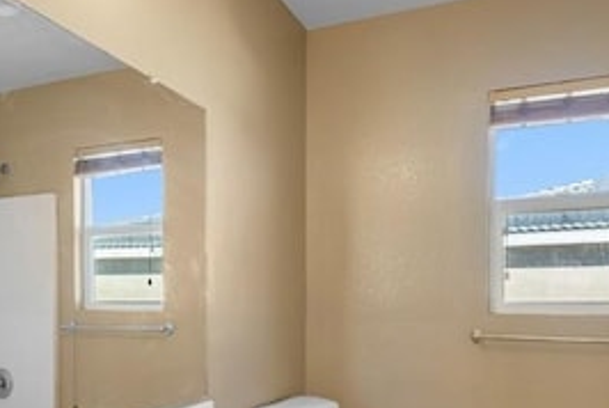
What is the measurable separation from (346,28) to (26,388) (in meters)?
2.16

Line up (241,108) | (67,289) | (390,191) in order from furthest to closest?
(390,191) → (241,108) → (67,289)

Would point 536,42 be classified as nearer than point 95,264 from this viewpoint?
No

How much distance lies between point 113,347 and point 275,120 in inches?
51.6

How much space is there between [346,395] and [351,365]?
0.14m

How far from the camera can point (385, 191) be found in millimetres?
2633

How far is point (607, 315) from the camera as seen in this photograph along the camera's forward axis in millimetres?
2253

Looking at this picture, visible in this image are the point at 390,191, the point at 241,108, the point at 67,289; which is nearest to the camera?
the point at 67,289

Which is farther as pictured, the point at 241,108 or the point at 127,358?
the point at 241,108

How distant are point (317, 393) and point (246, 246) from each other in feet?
2.86

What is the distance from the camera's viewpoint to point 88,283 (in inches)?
56.6

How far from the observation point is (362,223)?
2.65m

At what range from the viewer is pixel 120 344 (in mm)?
1508

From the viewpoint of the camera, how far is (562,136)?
2470 mm

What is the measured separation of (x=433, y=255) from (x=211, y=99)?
1.13 metres

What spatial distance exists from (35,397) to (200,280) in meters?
0.68

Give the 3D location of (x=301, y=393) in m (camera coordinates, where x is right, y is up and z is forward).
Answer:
(-0.02, -0.87, 2.57)

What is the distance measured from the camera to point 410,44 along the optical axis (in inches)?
107

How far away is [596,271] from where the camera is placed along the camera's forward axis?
234 centimetres

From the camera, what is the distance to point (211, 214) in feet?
6.32

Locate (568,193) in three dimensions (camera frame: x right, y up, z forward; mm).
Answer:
(1024, 15, 2406)

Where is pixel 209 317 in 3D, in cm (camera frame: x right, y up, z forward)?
(-31, -38, 186)

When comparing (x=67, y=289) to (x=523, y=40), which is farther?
(x=523, y=40)
